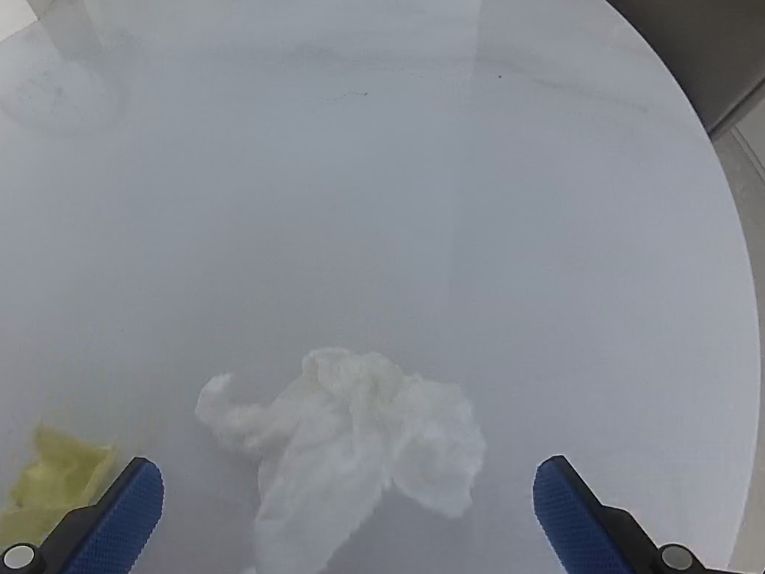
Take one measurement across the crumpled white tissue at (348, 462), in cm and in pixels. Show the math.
True span ≈ 7.8 cm
Opposite edges: (258, 488), (479, 425)
Span in the image = √((479 − 258)² + (488 − 425)²) = 230 px
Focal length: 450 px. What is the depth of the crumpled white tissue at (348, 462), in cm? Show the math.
Distance = focal length × true span ÷ span in the image = 450 × 7.8 ÷ 230 = 15.3 cm
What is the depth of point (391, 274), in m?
0.171
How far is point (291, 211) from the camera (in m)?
0.187
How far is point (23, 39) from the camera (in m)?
0.356
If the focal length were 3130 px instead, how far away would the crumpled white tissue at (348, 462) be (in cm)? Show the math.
Distance = focal length × true span ÷ span in the image = 3130 × 7.8 ÷ 230 = 106.1 cm
